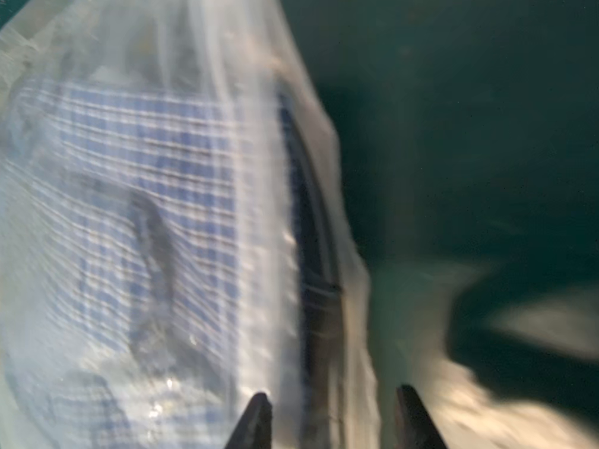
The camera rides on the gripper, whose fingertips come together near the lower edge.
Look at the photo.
To bring the tool in line with the folded blue checked shirt at (144, 164), nudge it left.
To bring the jaws onto the folded blue checked shirt at (144, 164) vertically in the wrist view, the gripper should travel 45 mm up.
